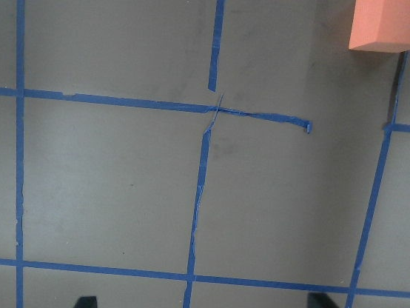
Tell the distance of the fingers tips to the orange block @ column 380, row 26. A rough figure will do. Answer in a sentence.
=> The separation between the fingertips and the orange block @ column 380, row 26 measures 37 cm.
